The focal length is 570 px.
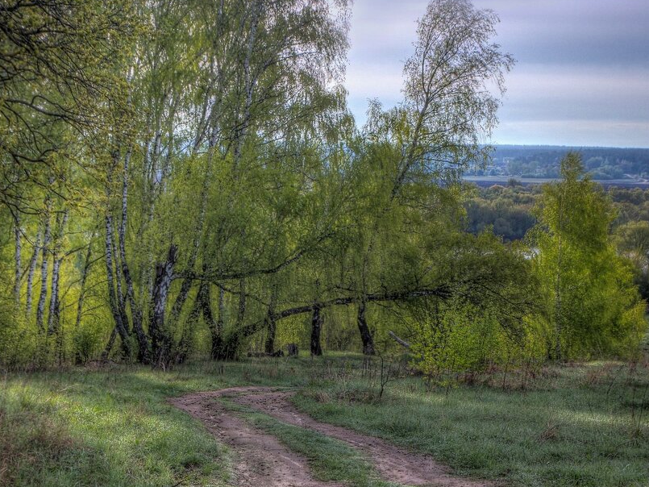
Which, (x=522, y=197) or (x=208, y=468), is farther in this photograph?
(x=522, y=197)

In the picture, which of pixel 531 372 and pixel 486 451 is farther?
pixel 531 372

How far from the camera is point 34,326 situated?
15793 millimetres

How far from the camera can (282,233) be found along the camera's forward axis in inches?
749

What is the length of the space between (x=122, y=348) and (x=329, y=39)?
12372mm

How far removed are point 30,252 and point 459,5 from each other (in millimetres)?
18951

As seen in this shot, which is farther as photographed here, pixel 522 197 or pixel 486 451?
pixel 522 197

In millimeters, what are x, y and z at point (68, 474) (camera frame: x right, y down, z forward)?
(-2823, 2552, 6167)

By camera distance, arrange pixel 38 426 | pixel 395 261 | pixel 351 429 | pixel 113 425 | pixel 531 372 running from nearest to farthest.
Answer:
1. pixel 38 426
2. pixel 113 425
3. pixel 351 429
4. pixel 531 372
5. pixel 395 261

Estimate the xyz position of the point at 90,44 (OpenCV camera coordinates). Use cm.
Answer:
(-306, -259, 760)

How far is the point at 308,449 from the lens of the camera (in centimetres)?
872

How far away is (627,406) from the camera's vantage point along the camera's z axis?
1304 centimetres

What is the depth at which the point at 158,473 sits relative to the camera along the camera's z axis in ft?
22.1

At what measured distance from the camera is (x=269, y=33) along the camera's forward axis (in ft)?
62.3

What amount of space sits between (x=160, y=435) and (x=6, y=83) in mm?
5723

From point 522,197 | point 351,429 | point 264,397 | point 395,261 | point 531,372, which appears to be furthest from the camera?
point 522,197

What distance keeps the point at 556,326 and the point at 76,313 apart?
73.3 feet

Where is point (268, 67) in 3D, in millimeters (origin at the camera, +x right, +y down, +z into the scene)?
(-1864, -5875, 19416)

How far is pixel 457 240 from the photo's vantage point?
20173 mm

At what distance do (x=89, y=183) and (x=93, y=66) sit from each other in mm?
3913

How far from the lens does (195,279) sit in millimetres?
18605

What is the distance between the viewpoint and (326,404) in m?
11.9

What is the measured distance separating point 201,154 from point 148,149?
1.70 metres
